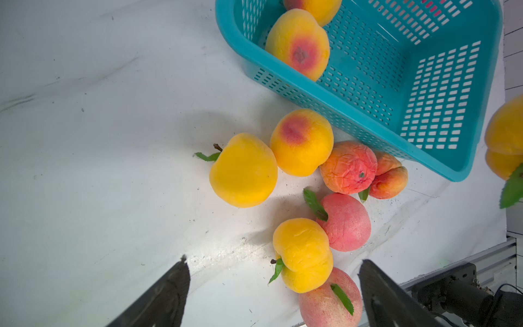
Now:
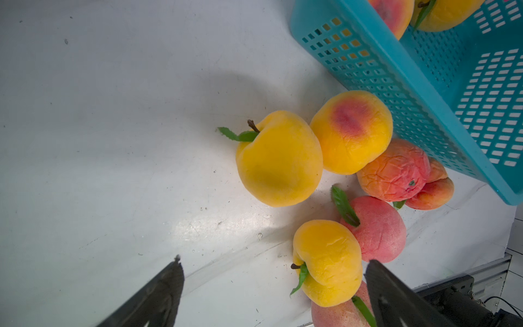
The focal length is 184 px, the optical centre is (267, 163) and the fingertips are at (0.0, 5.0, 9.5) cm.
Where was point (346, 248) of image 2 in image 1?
[311, 236]
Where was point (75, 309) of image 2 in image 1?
[93, 316]
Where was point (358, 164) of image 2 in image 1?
[308, 165]
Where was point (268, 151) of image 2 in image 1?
[225, 163]
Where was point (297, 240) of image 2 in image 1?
[274, 239]
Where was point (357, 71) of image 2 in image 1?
[297, 95]
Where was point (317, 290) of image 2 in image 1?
[291, 277]
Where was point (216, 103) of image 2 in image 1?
[193, 135]
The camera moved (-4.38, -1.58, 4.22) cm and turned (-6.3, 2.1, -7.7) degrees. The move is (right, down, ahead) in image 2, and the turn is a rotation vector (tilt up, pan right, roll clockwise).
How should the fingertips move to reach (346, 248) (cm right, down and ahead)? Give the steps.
In image 1: (311, 236)
Lens distortion: small
Corrected for the turn = (311, 236) rotated by (6.3, -2.1, 7.7) degrees = (294, 218)
Disparity in x = 294 - 346 = -52 px
Pixels from centre = 294 - 267 = 27 px
Depth = (focal length * move right - pixels from centre * move ahead) / disparity = (184 * (-4.38) - 27 * 4.22) / (-52) = (-805.92 - 113.94) / (-52) = -919.86 / (-52) = 17.7 cm
Right of the camera ≈ 7.6 cm
Down from the camera ≈ 7.6 cm
From the fingertips = (right, down, depth) - fingertips = (7.6, 7.6, 17.7) - (0.0, 5.0, 9.5) = (7.6, 2.6, 8.2) cm
Would the fingertips close on that exact spot? no
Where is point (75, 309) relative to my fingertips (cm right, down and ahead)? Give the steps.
In image 1: (93, 316)
Lens distortion: small
Corrected for the turn = (93, 316) rotated by (6.3, -2.1, 7.7) degrees = (76, 266)
Disparity in y = 266 - 309 = -43 px
Pixels from centre = 266 - 163 = 103 px
Depth = (focal length * move down - pixels from centre * move ahead) / disparity = (184 * (-1.58) - 103 * 4.22) / (-43) = (-290.72 - 434.66) / (-43) = -725.38 / (-43) = 16.9 cm
Right of the camera ≈ -17.8 cm
Down from the camera ≈ 12.6 cm
From the fingertips = (right, down, depth) - fingertips = (-17.8, 12.6, 16.9) - (0.0, 5.0, 9.5) = (-17.8, 7.6, 7.4) cm
Would the fingertips close on that exact spot? no
